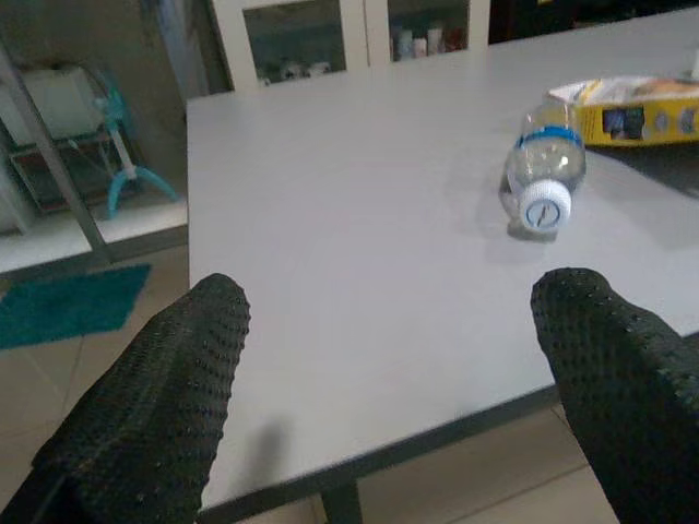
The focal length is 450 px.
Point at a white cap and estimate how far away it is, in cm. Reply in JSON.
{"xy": [544, 201], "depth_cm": 26.1}
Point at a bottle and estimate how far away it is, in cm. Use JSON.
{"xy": [544, 166], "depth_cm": 29.6}
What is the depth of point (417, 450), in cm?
19.1
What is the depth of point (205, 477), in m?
0.078
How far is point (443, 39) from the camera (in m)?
1.206
